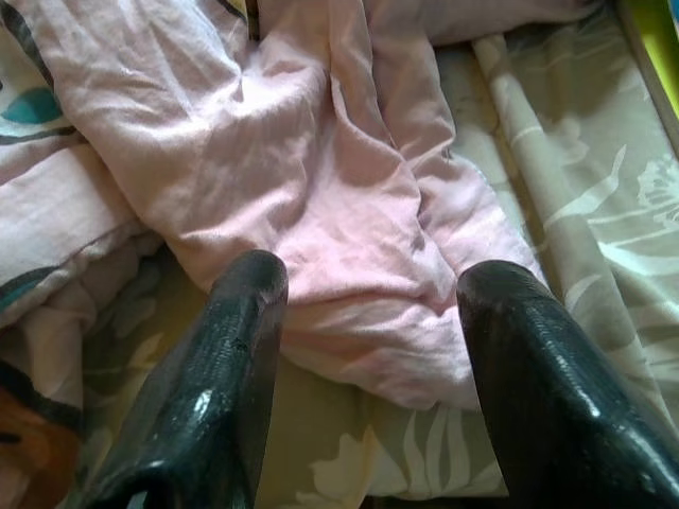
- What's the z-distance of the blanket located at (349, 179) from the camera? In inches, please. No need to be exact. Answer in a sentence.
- Along the camera's viewing axis, the blanket located at (349, 179) is 9 inches out.
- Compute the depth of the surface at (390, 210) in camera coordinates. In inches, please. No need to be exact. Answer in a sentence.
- Measured from the camera, the surface at (390, 210) is 8 inches away.
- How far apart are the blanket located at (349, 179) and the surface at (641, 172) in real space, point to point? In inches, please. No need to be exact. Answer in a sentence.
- The distance of the blanket located at (349, 179) from the surface at (641, 172) is about 7 inches.
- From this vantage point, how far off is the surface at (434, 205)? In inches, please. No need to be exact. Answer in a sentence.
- From where the picture was taken, the surface at (434, 205) is about 9 inches away.
